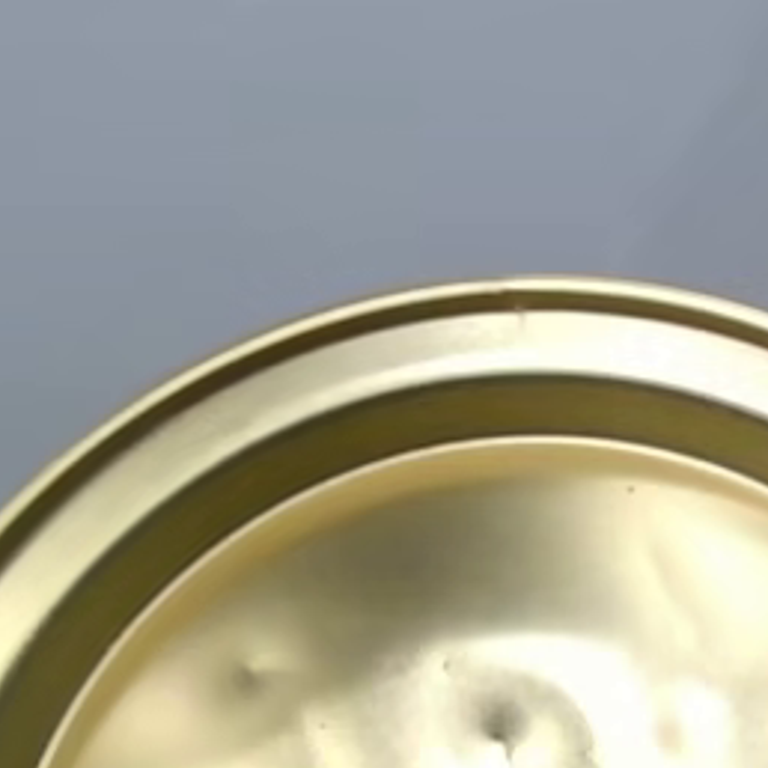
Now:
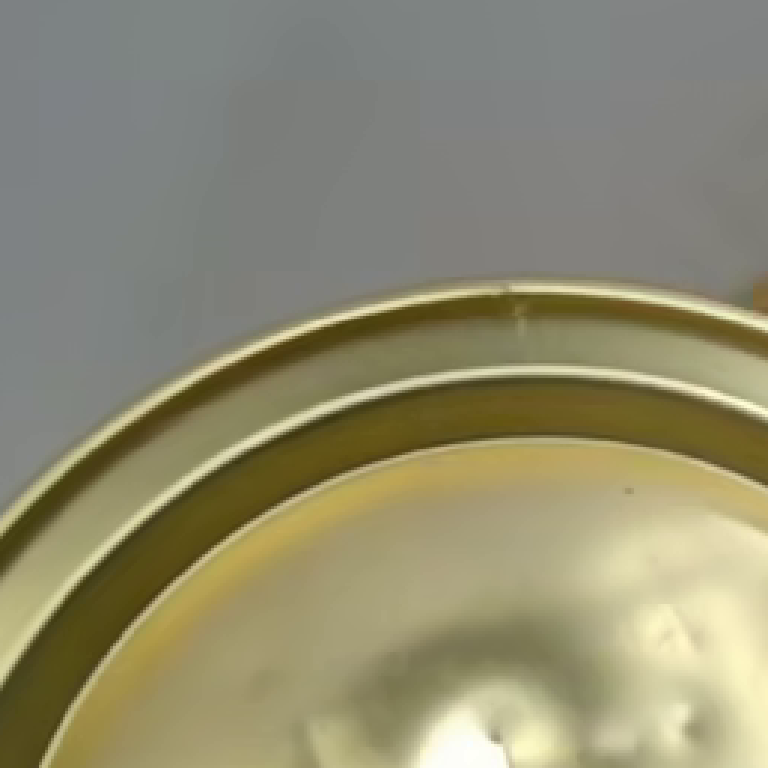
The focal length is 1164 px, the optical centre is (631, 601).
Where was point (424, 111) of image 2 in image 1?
hidden
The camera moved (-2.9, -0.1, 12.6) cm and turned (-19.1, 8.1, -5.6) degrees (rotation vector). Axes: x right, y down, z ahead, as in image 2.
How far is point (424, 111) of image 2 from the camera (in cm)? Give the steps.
Same point in image 1: hidden, so can't triangulate
Depth by eye ≈ 33.3 cm
